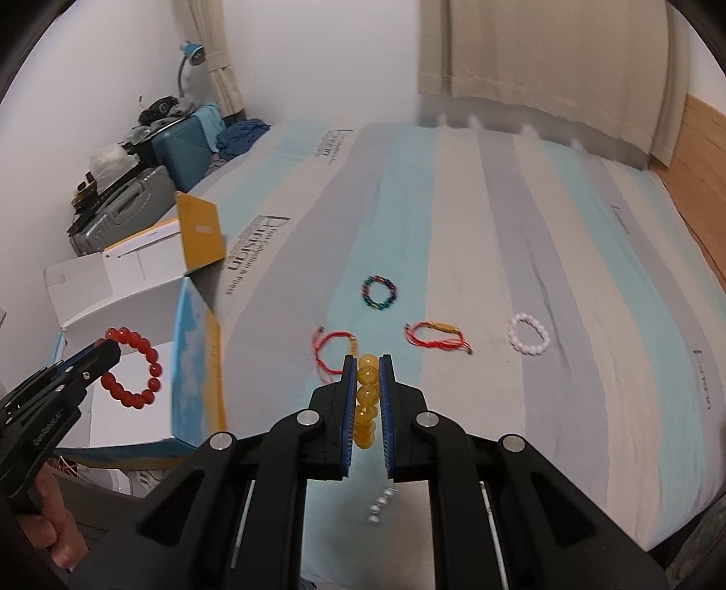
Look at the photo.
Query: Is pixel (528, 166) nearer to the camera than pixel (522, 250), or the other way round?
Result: Pixel (522, 250).
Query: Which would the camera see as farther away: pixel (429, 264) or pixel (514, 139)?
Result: Pixel (514, 139).
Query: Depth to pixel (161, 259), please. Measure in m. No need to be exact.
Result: 0.50 metres.
